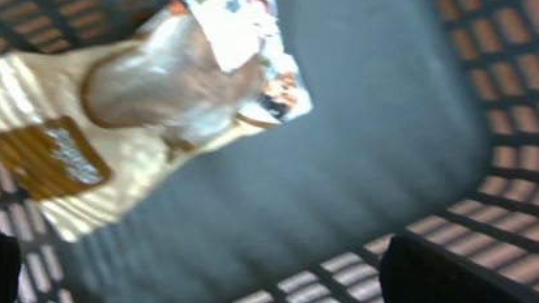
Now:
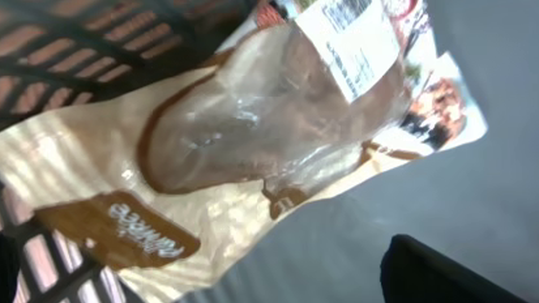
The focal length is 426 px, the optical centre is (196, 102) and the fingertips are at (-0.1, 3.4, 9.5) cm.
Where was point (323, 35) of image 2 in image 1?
[210, 26]
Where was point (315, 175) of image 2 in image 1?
[200, 131]
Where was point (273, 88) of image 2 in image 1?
[177, 56]
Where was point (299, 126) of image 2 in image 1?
[193, 86]
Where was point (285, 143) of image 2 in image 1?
[182, 97]
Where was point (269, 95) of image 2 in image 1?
[174, 61]
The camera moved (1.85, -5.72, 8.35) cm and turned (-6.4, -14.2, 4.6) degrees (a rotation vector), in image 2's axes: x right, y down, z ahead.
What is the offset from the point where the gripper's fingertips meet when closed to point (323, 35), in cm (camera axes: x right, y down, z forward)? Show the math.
Same point in image 1: (210, 26)
Lens distortion: small
Corrected for the turn = (210, 26) rotated by (6.4, 14.2, -4.6) degrees = (312, -34)
Parallax in y = -34 − 35 = -69 px
Pixels from centre = -34 − 102 = -136 px
Depth = (focal length × move down − pixels from centre × move ahead) / parallax = (426 × (-5.72) − (-136) × 8.35) / (-69) = (-2436.72 − (-1135.6)) / (-69) = -1301.12 / (-69) = 18.9 cm
Right of the camera = (x − centre x) × depth / focal length = (323 − 196) × 18.9 / 426 = 5.6 cm
Down from the camera = (y − centre y) × depth / focal length = (35 − 102) × 18.9 / 426 = -3.0 cm
From the fingertips = (right, down, depth) − fingertips = (5.6, -3.0, 18.9) − (-0.1, 3.4, 9.5) = (5.7, -6.4, 9.4) cm
Between the fingers? no
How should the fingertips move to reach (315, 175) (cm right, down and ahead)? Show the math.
Same point in image 1: (200, 131)
Lens distortion: small
Corrected for the turn = (200, 131) rotated by (6.4, 14.2, -4.6) degrees = (308, 79)
Parallax in y = 79 − 175 = -96 px
Pixels from centre = 79 − 102 = -23 px
Depth = (focal length × move down − pixels from centre × move ahead) / parallax = (426 × (-5.72) − (-23) × 8.35) / (-96) = (-2436.72 − (-192.05)) / (-96) = -2244.67 / (-96) = 23.4 cm
Right of the camera = (x − centre x) × depth / focal length = (315 − 196) × 23.4 / 426 = 6.5 cm
Down from the camera = (y − centre y) × depth / focal length = (175 − 102) × 23.4 / 426 = 4.0 cm
From the fingertips = (right, down, depth) − fingertips = (6.5, 4.0, 23.4) − (-0.1, 3.4, 9.5) = (6.6, 0.6, 13.9) cm
Between the fingers? no
